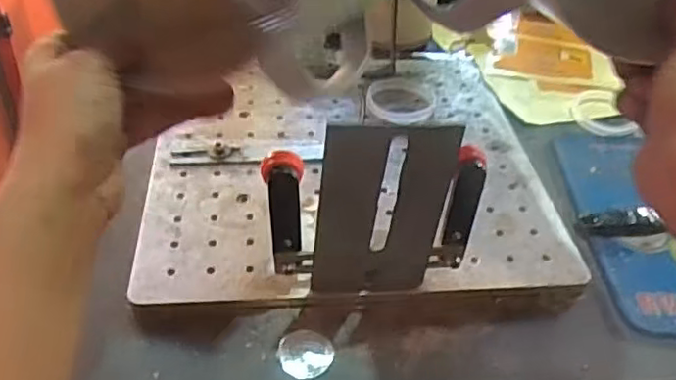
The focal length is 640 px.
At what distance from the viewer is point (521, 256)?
1.429 feet

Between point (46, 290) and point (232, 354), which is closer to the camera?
point (46, 290)

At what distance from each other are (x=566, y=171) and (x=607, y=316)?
0.478ft

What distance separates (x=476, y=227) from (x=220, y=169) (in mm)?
196

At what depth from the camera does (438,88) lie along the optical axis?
597 millimetres

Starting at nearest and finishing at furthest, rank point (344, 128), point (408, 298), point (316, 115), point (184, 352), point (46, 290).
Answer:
point (46, 290) → point (344, 128) → point (184, 352) → point (408, 298) → point (316, 115)

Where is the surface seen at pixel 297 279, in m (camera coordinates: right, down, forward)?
(-0.026, 0.057, 0.407)

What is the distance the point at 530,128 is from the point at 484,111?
44 mm

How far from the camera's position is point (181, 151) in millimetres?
502

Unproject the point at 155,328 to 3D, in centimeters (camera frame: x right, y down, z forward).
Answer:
(-10.9, 8.2, 38.0)

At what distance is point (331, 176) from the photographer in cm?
33.8

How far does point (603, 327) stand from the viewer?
0.403 meters

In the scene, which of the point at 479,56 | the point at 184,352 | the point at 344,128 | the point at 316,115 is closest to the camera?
the point at 344,128

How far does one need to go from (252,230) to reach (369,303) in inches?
3.80

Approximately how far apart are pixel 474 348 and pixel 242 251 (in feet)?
0.526

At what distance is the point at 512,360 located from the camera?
38.0 cm

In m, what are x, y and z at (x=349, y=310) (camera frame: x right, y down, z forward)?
(0.007, 0.076, 0.399)

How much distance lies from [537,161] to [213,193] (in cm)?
26.6

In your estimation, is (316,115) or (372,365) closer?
(372,365)

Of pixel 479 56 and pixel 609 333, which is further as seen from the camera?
pixel 479 56

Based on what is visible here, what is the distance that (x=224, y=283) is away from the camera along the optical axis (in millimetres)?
403

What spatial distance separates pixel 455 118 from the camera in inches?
22.22

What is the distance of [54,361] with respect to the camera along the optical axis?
0.279 meters
